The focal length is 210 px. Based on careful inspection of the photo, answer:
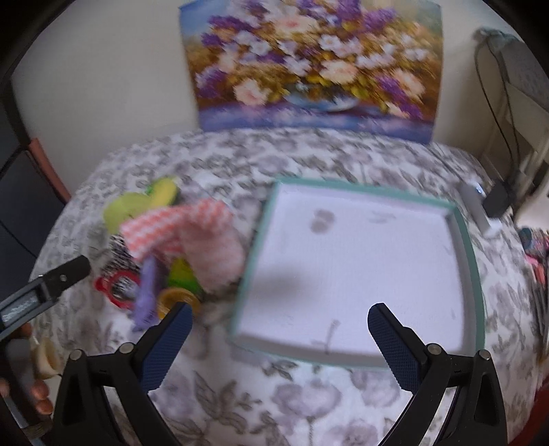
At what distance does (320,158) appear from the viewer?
0.368 meters

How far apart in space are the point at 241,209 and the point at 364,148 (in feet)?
0.925

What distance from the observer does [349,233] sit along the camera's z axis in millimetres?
268

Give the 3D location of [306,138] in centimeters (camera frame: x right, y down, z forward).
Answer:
(6.0, -22.4, 41.5)

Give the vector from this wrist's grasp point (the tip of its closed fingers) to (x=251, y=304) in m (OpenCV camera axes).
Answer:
(-0.031, 0.035, 0.102)

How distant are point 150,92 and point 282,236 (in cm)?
63.3

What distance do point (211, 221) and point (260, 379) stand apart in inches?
7.16

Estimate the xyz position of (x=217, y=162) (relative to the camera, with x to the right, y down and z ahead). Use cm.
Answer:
(-12.6, -16.4, 40.1)

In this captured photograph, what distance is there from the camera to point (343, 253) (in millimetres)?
253

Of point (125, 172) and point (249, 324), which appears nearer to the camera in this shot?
point (249, 324)

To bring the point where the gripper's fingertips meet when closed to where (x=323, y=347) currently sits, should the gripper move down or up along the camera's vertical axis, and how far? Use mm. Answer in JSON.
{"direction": "down", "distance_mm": 73}

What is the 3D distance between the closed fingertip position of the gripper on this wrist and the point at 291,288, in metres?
0.110

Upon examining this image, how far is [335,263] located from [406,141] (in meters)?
0.388

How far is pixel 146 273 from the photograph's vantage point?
0.669 feet

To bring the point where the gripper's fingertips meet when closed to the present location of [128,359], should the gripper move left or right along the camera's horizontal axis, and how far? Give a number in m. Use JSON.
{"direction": "left", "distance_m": 0.057}

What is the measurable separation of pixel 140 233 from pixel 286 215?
19.3 cm

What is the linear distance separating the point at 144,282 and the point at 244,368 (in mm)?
146

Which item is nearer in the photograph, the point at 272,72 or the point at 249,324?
the point at 249,324

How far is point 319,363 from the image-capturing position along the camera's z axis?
187 mm

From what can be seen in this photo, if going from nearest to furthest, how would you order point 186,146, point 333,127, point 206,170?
point 206,170 < point 333,127 < point 186,146

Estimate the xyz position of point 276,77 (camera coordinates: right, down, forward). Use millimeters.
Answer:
(-5, -363, 363)

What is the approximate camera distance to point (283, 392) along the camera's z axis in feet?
0.573

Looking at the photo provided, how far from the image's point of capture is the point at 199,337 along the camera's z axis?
215mm

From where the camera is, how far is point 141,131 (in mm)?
556

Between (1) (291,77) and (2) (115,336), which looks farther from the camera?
(1) (291,77)

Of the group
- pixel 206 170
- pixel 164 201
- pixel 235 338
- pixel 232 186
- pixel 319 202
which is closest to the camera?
pixel 235 338

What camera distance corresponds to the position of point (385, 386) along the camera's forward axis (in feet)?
0.531
